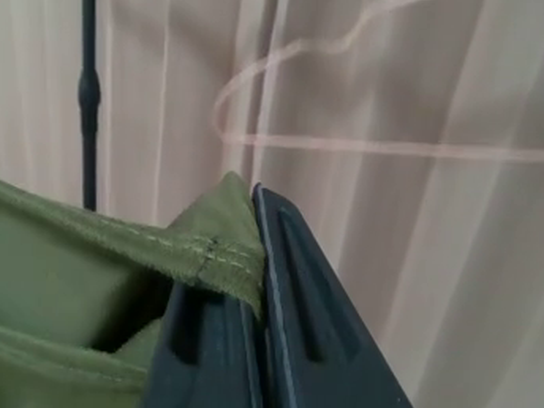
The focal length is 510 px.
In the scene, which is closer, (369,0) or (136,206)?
(369,0)

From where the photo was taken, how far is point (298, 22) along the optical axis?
0.745 m

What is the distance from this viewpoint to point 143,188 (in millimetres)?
1043

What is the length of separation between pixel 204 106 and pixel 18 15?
1.593 feet

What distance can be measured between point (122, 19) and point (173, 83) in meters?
0.171

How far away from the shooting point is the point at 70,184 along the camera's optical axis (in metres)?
1.147

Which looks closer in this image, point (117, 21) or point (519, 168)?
point (519, 168)

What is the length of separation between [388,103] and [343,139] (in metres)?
0.090

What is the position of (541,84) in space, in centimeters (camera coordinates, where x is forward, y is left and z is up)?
(64.5, -31.2, 13.9)

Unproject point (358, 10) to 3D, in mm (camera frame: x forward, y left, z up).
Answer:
(708, -111, 256)

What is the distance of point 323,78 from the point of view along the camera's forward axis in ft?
2.520

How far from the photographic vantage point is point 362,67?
2.382 ft

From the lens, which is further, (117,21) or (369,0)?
(117,21)

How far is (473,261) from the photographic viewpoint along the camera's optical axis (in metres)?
0.759

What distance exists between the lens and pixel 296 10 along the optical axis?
29.02 inches

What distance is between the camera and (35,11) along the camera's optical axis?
0.983m

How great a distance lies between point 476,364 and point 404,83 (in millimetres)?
438

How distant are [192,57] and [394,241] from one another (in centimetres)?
43.2

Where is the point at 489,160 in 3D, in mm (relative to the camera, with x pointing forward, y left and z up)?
(704, -278, 55)

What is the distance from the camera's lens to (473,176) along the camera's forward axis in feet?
2.367

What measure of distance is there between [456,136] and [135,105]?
0.569 meters
